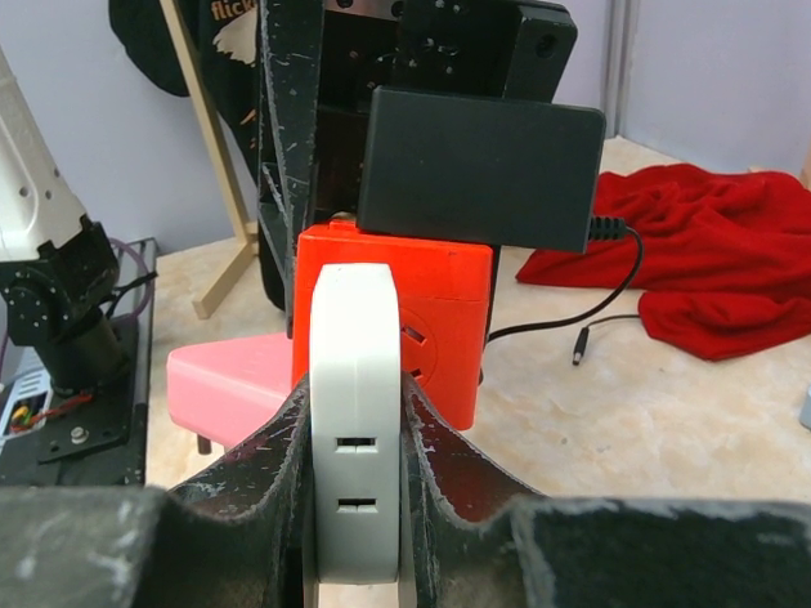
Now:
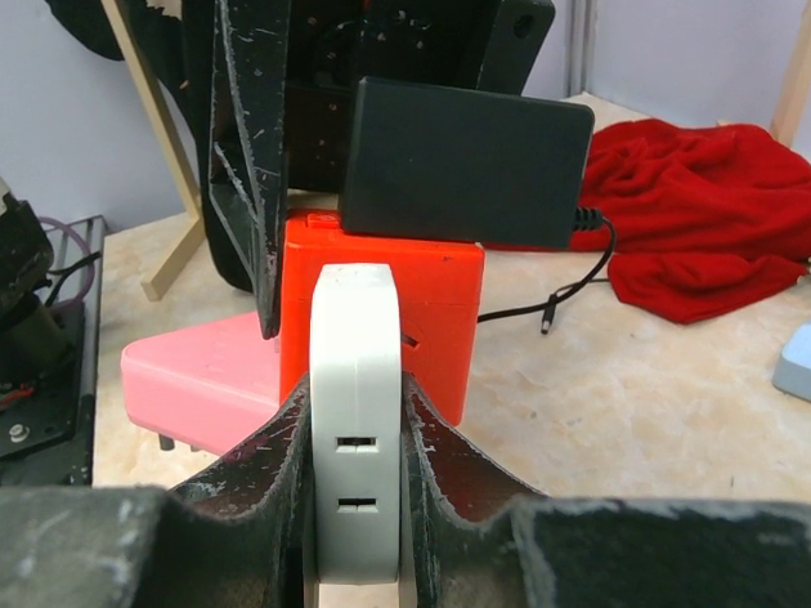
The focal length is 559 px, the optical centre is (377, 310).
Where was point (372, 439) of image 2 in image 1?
moved
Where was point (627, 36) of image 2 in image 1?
[661, 84]
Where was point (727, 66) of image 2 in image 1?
[759, 115]
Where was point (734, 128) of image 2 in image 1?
[764, 174]
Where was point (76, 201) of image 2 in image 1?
[134, 224]
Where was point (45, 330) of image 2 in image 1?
[105, 341]
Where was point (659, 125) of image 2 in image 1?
[691, 170]
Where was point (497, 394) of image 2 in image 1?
[529, 420]
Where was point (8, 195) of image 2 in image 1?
[84, 216]
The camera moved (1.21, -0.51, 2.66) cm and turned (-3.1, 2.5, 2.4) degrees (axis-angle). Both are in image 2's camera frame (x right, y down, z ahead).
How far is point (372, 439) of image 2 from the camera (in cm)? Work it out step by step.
Match in image 1: it moved, so can't triangulate
Depth ≈ 10.6 cm
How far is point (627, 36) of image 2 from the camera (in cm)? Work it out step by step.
Match in image 1: (661, 84)
Lens distortion: small
Corrected for the turn = (661, 84) rotated by (3.1, -2.5, -2.4) degrees = (627, 42)
Shift in y = 42 - 36 = 6 px, too small to triangulate
Depth ≈ 75.4 cm
